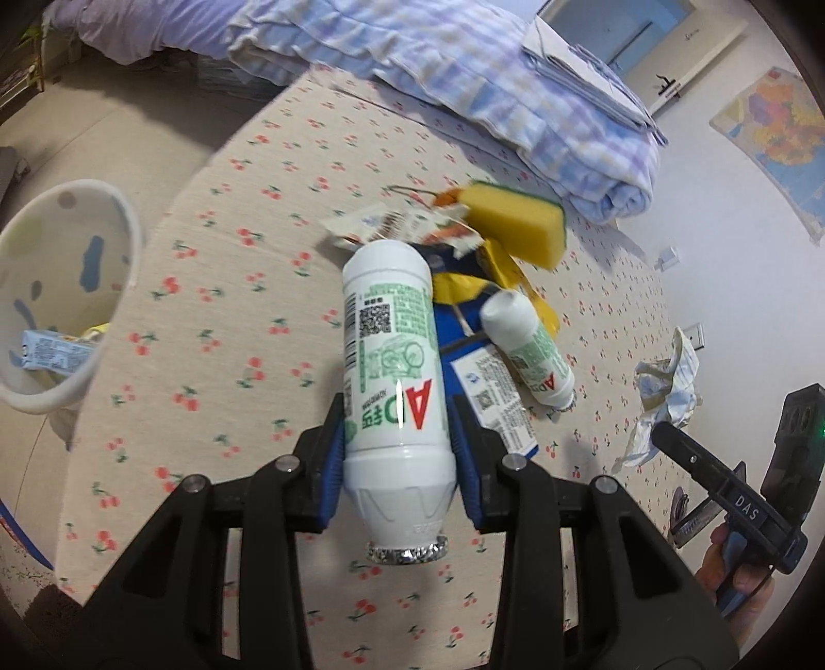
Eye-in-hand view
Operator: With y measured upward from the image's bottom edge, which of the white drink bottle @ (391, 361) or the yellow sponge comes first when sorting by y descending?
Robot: the yellow sponge
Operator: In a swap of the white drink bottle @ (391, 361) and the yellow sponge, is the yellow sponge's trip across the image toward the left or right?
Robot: left
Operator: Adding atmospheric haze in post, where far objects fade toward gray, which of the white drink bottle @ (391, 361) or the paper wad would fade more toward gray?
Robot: the paper wad
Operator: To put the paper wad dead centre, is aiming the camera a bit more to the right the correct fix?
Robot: yes
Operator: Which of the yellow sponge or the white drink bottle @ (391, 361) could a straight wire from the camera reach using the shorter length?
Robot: the white drink bottle
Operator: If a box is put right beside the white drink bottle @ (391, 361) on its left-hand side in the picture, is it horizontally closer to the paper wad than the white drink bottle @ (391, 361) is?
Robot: no
